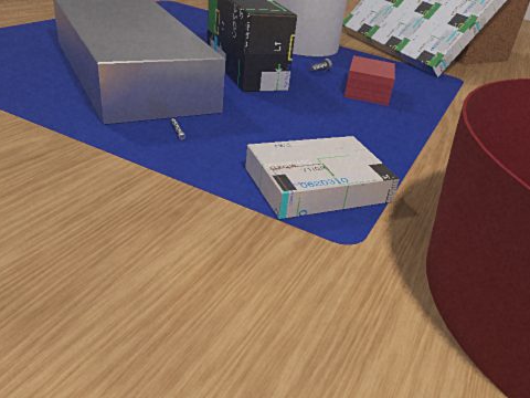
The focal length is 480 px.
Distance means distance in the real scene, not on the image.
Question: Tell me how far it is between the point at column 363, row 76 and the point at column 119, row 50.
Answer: Roughly 19.5 cm

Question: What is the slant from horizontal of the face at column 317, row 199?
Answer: Roughly 90°

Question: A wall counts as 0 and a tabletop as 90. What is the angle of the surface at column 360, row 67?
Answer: Roughly 88°

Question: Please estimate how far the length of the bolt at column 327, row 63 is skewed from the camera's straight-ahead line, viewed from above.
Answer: Roughly 43°

